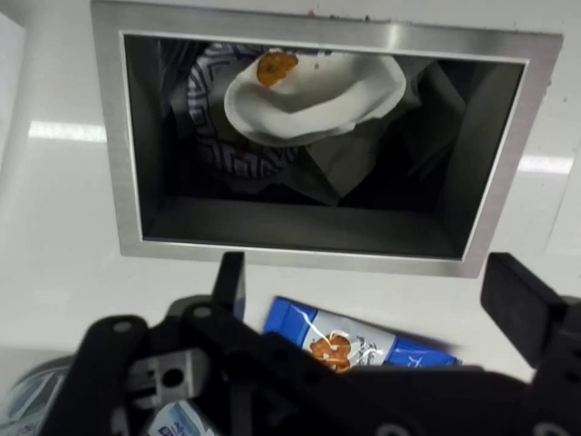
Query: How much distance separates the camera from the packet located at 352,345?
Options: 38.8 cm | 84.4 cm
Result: 38.8 cm
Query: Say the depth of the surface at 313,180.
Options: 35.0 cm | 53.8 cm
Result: 53.8 cm
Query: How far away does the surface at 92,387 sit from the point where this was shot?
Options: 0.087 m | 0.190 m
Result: 0.087 m
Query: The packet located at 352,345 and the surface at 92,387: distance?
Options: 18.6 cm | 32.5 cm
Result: 32.5 cm
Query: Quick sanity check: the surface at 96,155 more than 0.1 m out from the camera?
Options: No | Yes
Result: Yes
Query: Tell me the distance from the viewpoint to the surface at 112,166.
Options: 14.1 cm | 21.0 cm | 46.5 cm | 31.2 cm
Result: 31.2 cm
